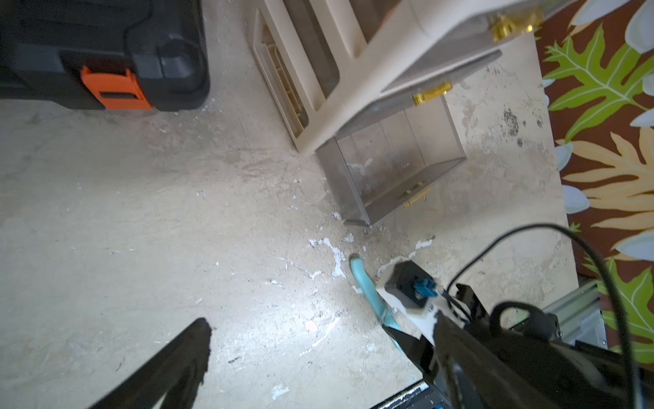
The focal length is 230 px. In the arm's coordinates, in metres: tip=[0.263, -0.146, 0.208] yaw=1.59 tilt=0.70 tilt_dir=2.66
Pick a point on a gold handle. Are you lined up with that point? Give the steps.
Gold handle: pixel (444, 87)
Going straight down, the gripper lands at: (263, 267)
Gap right in the picture ≈ 0.143 m
Gap up in the picture ≈ 0.166 m
Picture right, in the arm's axes = (cos(yaw), sin(yaw)) = (cos(1.59), sin(1.59)) = (-0.019, 1.000)
Picture up, in the arm's axes = (-sin(yaw), cos(yaw)) = (-1.000, -0.019)
Move = gap right * picture right + gap up * picture up = 0.143 * (-0.019, 1.000) + 0.166 * (-1.000, -0.019) = (-0.169, 0.140) m
Target = tip + move = (0.263, -0.146) + (-0.169, 0.140) = (0.094, -0.006) m
Distance to move = sqrt((-0.169)^2 + 0.140^2) = 0.219 m
Lined up (within 0.02 m)? 0.219 >= 0.02, so no
